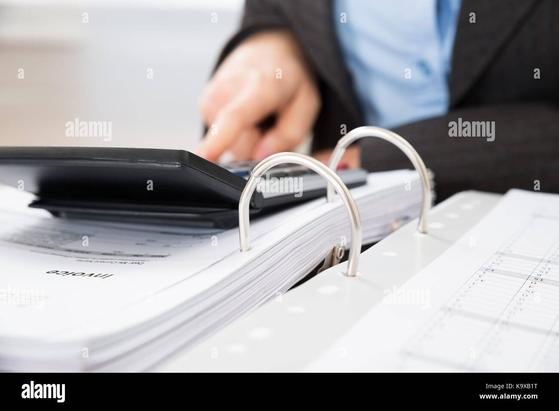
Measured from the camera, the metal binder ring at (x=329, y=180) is 34.1 centimeters away.
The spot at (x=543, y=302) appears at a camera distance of 32.4 centimeters.
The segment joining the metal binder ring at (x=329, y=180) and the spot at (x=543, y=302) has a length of 11.6 centimeters.
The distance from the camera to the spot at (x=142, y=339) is 29.7 centimeters.
